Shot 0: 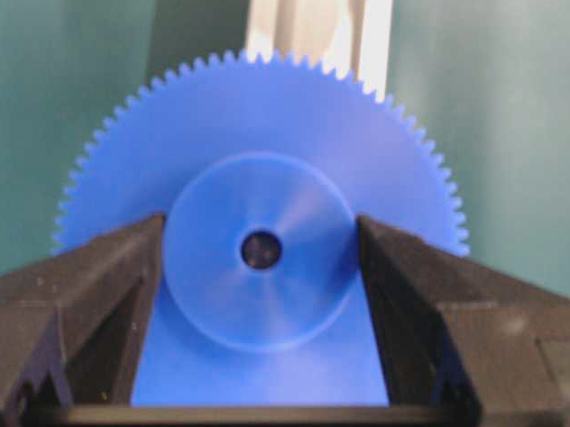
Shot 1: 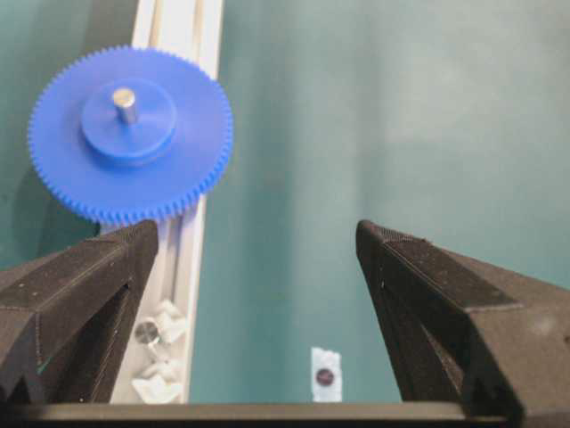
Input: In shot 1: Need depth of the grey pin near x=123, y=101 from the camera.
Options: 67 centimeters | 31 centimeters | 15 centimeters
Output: 31 centimeters
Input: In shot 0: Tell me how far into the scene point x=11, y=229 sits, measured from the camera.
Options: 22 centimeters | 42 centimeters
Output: 22 centimeters
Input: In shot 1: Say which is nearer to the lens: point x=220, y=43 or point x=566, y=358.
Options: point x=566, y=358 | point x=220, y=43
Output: point x=566, y=358
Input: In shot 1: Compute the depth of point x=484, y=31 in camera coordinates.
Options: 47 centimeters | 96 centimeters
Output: 47 centimeters
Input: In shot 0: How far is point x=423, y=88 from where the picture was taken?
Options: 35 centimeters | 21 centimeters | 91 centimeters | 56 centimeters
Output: 21 centimeters
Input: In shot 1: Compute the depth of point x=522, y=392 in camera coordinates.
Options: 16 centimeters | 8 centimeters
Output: 8 centimeters
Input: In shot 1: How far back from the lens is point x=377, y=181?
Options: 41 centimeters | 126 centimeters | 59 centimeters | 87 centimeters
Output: 41 centimeters
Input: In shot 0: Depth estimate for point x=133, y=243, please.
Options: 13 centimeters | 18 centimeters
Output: 13 centimeters
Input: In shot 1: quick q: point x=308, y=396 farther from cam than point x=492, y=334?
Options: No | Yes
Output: Yes
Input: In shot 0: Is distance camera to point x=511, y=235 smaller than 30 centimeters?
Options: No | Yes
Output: Yes
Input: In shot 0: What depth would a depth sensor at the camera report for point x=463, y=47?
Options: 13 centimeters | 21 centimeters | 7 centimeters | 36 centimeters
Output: 21 centimeters
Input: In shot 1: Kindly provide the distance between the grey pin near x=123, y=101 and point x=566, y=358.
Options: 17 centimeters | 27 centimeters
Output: 27 centimeters
